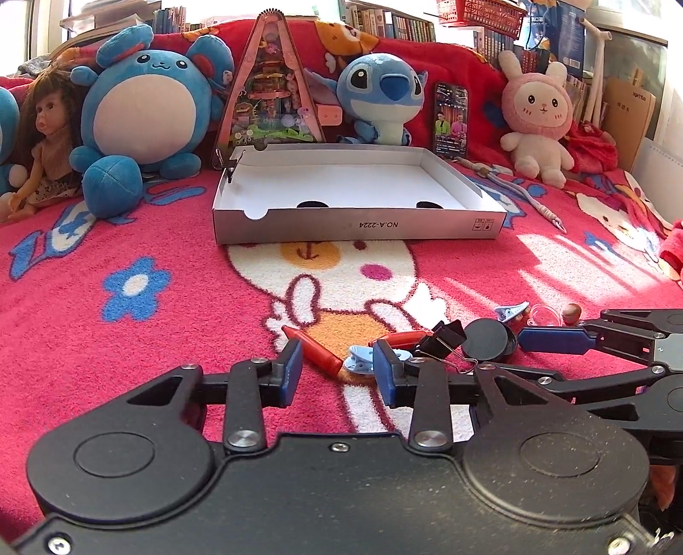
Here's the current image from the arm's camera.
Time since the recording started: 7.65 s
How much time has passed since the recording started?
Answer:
7.65 s
How far off is the spot at pixel (x=286, y=526) from the red crayon at (x=316, y=351)?
Answer:
0.142m.
Roughly how far is the white shallow box at (x=354, y=224) from the phone at (x=450, y=122) in the actual scene?
Answer:
0.429m.
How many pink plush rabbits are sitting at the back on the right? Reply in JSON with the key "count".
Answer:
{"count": 1}
How far is the white shallow box at (x=354, y=224) from me, looking through this camera?
Answer:
0.284m.
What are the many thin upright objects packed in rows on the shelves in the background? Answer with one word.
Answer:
Books
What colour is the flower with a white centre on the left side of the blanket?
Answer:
The flower is blue.
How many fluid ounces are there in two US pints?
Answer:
32 fluid ounces
I'd like the distance from the camera to the phone at (x=450, y=122).
Answer:
0.561m.
